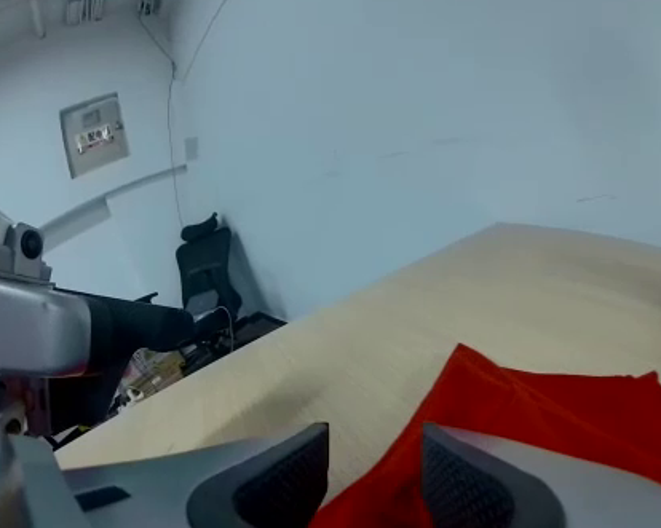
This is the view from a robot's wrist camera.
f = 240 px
distance from camera to the spot at pixel [494, 394]?
[A] 55mm
[B] 121mm
[C] 581mm
[D] 265mm
-> [B]
quick check: the spot at pixel [532, 278] or the spot at pixel [379, 420] closer to cam?
[A] the spot at pixel [379, 420]
[B] the spot at pixel [532, 278]
-> [A]
How far would I have to move to get from the spot at pixel [284, 396] to the spot at pixel [476, 173] in a straight line?
[A] 333mm
[B] 635mm
[C] 91mm
[D] 174mm
-> [B]
